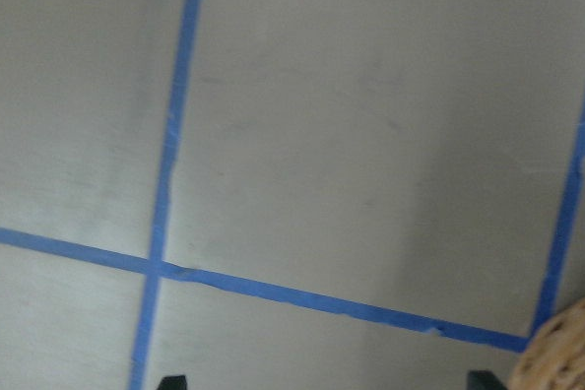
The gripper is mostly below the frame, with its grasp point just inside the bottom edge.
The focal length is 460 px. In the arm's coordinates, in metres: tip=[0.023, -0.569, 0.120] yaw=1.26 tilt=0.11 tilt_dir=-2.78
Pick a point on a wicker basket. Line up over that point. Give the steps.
Wicker basket: pixel (556, 380)
Where the gripper would land: (324, 306)
Offset right in the image ~ 0.103 m
Offset up in the image ~ -0.019 m
Image right, in the arm's axes = (cos(yaw), sin(yaw)) = (cos(1.26), sin(1.26)) = (0.306, 0.952)
Image up, in the arm's axes = (-sin(yaw), cos(yaw)) = (-0.952, 0.306)
Move = offset right * image right + offset up * image up = 0.103 * (0.306, 0.952) + (-0.019) * (-0.952, 0.306) = (0.050, 0.092) m
Goal = tip + move = (0.023, -0.569) + (0.050, 0.092) = (0.073, -0.477) m
Length of the move = sqrt(0.050**2 + 0.092**2) = 0.105 m
Lined up already (within 0.02 m)? 0.105 >= 0.02, so no
